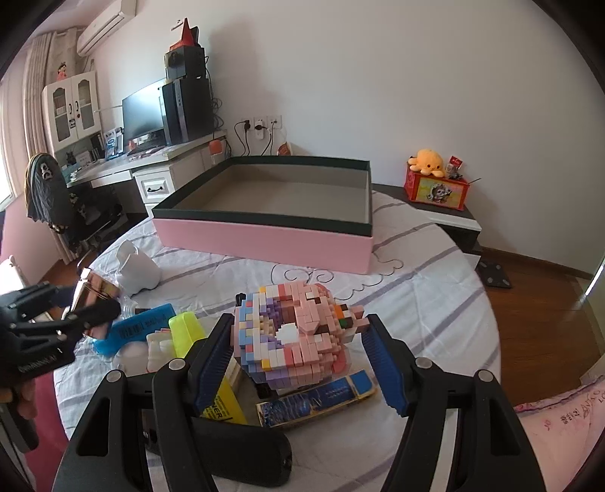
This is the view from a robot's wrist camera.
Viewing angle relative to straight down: 54°
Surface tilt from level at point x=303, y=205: 0°
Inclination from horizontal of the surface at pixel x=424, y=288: 0°
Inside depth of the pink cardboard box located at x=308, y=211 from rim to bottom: 5cm
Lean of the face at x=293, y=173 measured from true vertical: 4°
